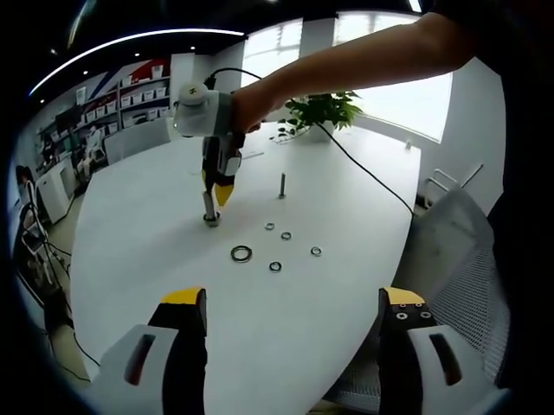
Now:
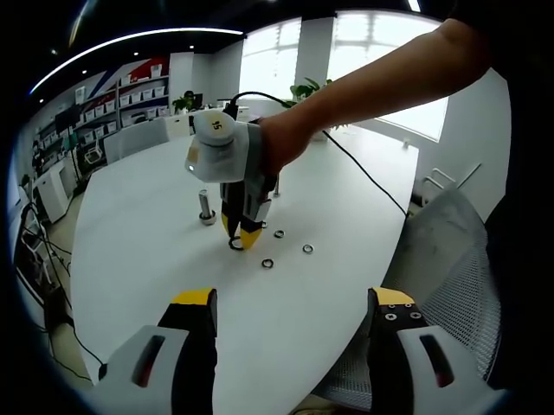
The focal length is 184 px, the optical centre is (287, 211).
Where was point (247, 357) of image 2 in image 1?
[255, 364]
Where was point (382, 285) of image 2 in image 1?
[392, 285]
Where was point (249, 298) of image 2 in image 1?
[257, 302]
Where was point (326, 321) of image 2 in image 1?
[337, 324]
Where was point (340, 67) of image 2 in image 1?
hidden
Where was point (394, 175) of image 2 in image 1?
[398, 176]
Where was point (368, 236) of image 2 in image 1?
[375, 237]
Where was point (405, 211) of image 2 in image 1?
[412, 211]
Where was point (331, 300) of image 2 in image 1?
[340, 303]
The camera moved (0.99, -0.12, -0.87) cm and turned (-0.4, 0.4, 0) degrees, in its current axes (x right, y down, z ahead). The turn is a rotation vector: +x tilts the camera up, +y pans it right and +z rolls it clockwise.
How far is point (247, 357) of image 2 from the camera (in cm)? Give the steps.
Match in image 1: (255, 364)
Lens distortion: too large to triangulate
Depth by eye: about 15.5 cm
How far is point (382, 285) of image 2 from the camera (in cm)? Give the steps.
Match in image 1: (392, 285)
Lens distortion: too large to triangulate
Depth by eye: about 25.2 cm
